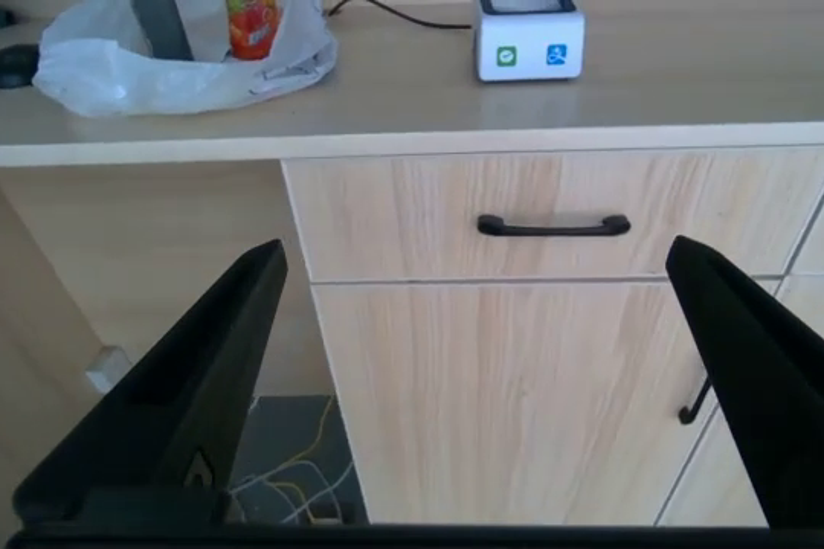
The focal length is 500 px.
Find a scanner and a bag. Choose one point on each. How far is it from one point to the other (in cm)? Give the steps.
Scanner: at (527, 37), depth: about 40.6 cm
Bag: at (171, 69), depth: about 33.5 cm
Offset in the image plane: about 26.0 cm
Depth offset = 40.6 - 33.5 = 7.1 cm
Total distance = sqrt(offset in the image plane^2 + depth offset^2) = sqrt(26.0^2 + 7.1^2) = 27.0 cm
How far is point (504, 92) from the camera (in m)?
0.408
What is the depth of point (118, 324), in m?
1.031
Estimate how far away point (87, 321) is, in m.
1.054
